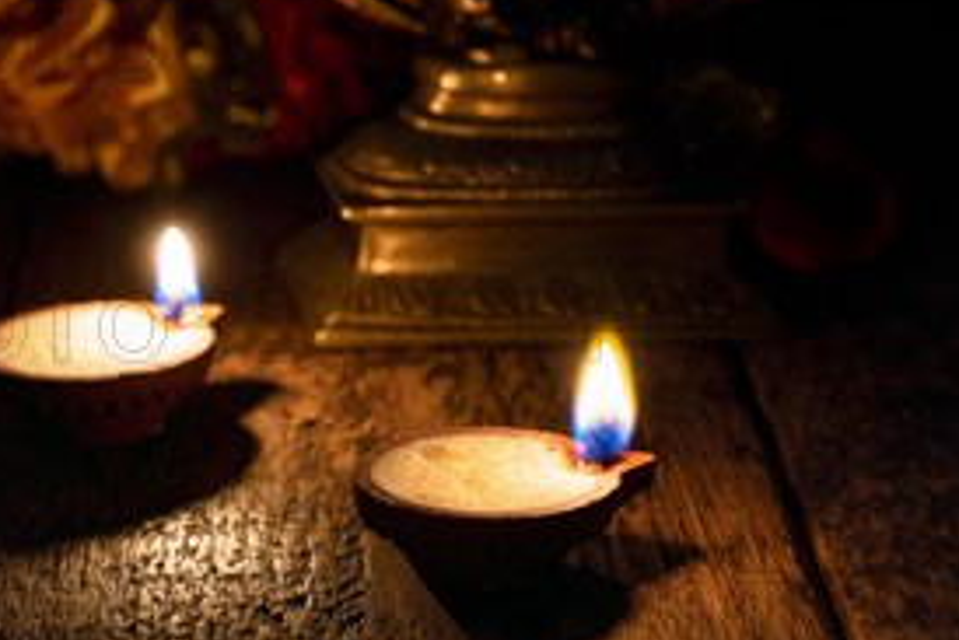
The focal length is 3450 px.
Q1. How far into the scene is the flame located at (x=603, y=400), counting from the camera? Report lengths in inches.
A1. 29.8 in.

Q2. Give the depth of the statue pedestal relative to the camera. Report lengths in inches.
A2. 37.2 in.

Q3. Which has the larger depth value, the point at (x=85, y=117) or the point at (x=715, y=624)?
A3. The point at (x=85, y=117).

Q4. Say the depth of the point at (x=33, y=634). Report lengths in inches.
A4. 29.2 in.

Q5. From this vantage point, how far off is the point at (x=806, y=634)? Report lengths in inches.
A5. 29.2 in.

